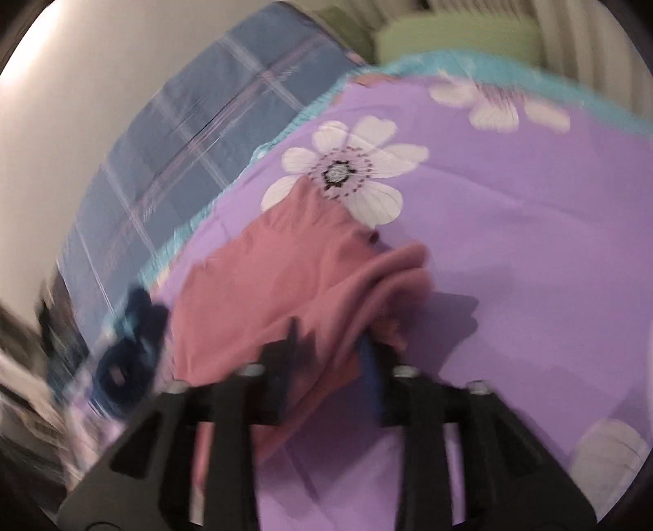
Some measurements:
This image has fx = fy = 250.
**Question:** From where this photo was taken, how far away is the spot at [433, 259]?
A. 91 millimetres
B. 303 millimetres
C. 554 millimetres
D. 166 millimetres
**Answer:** D.

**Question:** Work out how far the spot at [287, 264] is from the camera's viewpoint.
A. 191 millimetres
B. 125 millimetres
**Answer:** A.

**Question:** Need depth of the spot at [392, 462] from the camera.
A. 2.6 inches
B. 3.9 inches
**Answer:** B.

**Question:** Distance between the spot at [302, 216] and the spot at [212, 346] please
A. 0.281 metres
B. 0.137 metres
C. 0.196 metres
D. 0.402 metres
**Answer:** B.

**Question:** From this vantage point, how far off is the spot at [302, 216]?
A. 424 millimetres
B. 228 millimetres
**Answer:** B.

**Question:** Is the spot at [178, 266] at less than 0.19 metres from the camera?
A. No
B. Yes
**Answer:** A.

